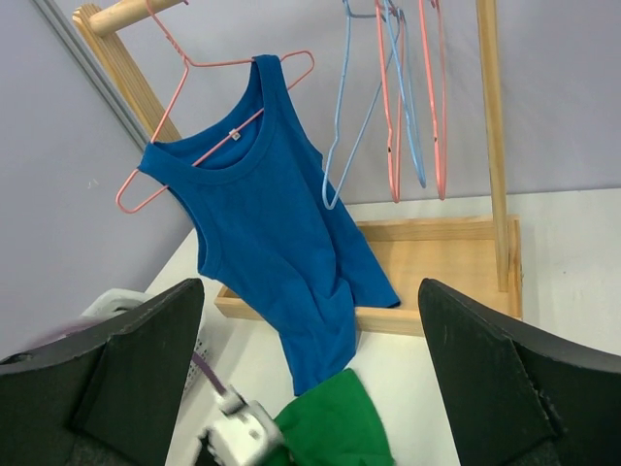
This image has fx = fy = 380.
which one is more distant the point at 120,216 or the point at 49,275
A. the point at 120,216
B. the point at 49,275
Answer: A
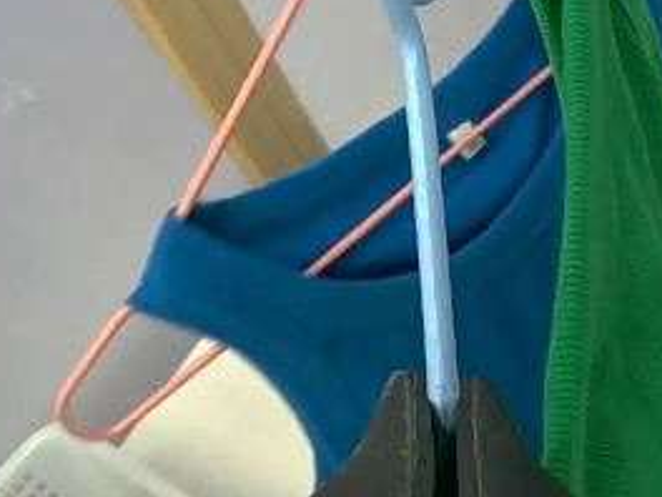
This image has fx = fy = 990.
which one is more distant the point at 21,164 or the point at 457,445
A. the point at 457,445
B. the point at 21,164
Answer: B
